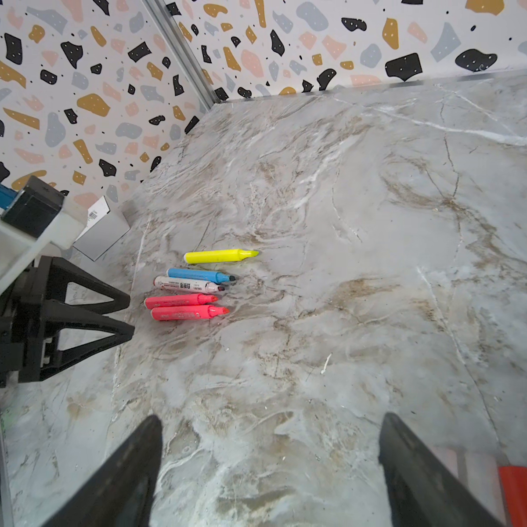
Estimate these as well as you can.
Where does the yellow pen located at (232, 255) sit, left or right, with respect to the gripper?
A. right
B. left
B. left
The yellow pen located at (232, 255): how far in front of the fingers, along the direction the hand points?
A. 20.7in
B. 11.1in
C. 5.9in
B. 11.1in
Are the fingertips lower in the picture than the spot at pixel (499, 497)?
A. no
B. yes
A. no
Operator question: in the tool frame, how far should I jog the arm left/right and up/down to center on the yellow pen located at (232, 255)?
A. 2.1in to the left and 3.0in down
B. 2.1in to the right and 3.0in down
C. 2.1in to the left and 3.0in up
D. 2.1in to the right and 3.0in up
A. 2.1in to the left and 3.0in down
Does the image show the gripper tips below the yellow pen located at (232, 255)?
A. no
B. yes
B. yes
